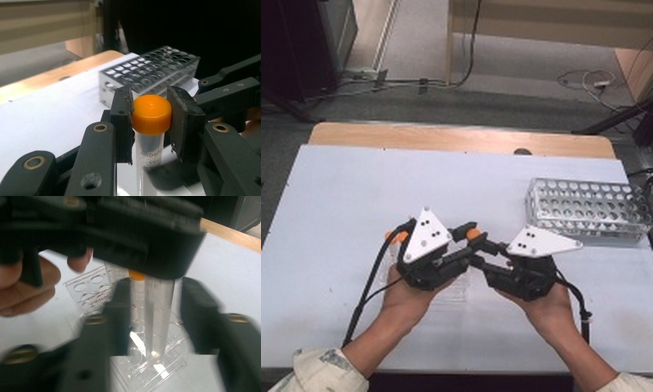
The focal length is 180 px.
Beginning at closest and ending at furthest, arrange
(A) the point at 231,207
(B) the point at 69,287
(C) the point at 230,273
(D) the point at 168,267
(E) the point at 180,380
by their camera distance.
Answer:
(D) the point at 168,267
(E) the point at 180,380
(B) the point at 69,287
(C) the point at 230,273
(A) the point at 231,207

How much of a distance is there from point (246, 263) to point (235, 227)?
130.9cm

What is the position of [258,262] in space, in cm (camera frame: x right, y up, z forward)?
(26.1, 6.4, 34.0)

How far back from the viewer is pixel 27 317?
0.975 feet

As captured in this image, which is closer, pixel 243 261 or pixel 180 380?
pixel 180 380

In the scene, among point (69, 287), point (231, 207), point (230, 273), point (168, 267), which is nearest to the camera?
point (168, 267)

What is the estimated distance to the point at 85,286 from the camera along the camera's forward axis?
9.27 inches

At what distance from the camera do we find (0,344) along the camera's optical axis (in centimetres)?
26.4

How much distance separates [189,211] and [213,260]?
316 millimetres

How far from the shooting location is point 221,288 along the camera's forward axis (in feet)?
0.988

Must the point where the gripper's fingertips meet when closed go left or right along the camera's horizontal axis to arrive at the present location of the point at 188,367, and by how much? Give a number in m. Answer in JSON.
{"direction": "right", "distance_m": 0.055}

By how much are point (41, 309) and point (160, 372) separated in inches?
8.61

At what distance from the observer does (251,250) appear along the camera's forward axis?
0.370 meters

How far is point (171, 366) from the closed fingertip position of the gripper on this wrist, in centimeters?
13.9

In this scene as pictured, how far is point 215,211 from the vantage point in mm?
1280

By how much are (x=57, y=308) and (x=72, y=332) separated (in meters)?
0.061

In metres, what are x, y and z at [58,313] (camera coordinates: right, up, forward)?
(-0.115, -0.032, 0.296)

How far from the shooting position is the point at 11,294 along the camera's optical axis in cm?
12.3

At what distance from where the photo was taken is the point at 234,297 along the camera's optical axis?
283mm

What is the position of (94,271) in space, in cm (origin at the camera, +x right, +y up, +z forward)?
(-4.9, 3.1, 25.3)

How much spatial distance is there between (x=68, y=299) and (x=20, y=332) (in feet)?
0.278

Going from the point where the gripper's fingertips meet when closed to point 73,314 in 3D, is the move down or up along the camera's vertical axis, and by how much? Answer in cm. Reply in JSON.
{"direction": "down", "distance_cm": 2.7}

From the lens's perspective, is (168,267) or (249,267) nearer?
(168,267)

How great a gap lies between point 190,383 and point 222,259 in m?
0.267

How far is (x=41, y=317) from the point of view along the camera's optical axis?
11.53 inches

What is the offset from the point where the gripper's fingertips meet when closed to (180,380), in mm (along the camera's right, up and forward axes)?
(42, -96, 93)

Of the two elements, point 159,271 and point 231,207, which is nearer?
point 159,271
